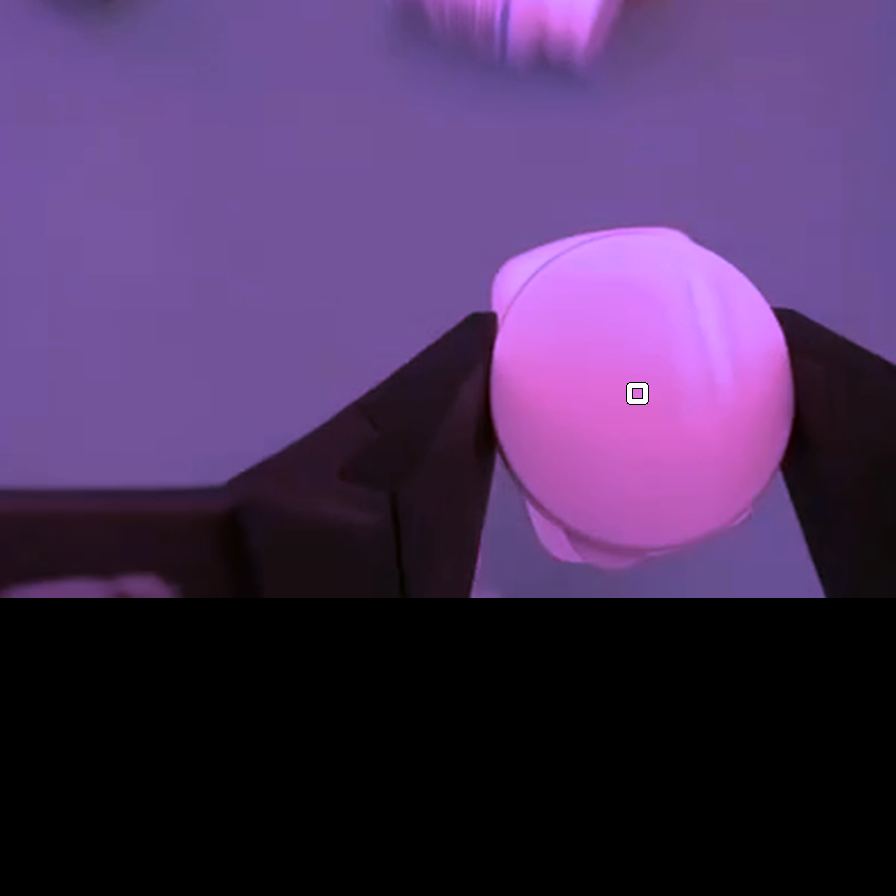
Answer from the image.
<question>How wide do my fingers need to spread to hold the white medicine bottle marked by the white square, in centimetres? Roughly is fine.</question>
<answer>About 4cm</answer>
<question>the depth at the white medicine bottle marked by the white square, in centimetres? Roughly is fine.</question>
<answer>About 9cm</answer>
